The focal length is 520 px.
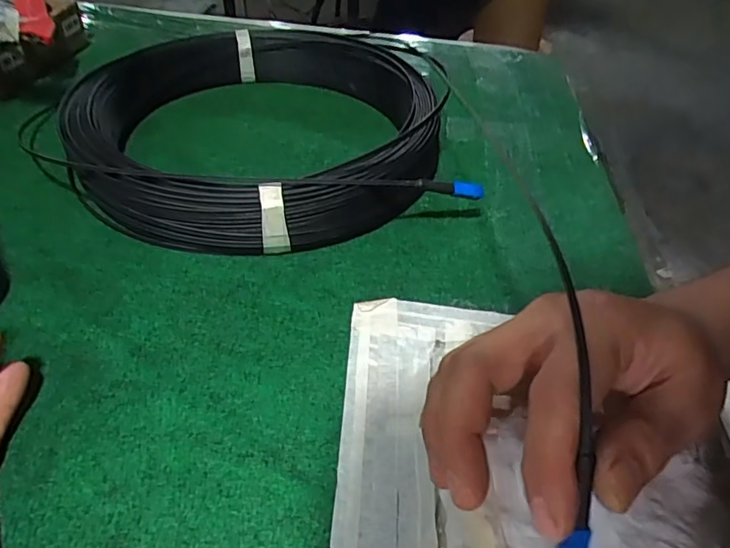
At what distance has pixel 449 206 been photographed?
0.419 m

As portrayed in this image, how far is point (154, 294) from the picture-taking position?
1.106 ft

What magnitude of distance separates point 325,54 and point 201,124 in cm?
14.6

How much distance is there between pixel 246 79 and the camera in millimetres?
553

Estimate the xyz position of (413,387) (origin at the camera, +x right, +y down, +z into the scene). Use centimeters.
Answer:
(2.7, 6.3, 28.8)

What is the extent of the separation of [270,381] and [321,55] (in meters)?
0.371

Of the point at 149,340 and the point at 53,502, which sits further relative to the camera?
the point at 149,340

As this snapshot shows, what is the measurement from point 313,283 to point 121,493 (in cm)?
16.6

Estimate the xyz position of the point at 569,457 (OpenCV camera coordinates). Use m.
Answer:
(0.069, 0.061, 0.173)

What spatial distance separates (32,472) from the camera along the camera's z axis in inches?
9.80

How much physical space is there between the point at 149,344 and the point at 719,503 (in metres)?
0.296

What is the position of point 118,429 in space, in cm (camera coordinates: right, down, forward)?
(-12.7, 8.0, 26.8)

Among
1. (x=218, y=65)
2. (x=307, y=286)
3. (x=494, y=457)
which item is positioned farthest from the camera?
(x=218, y=65)

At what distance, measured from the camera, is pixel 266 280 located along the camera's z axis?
35.2cm

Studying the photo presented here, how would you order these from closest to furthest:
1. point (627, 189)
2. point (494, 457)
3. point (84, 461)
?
point (494, 457), point (84, 461), point (627, 189)

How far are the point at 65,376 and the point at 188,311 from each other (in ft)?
0.247

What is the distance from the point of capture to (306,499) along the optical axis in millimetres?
246

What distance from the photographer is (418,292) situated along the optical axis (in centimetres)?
34.9

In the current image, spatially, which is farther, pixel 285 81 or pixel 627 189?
pixel 627 189

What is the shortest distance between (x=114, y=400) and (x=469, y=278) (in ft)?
0.762

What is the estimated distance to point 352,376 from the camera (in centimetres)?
29.7

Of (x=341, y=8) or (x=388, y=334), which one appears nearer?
(x=388, y=334)

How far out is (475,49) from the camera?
0.651 metres
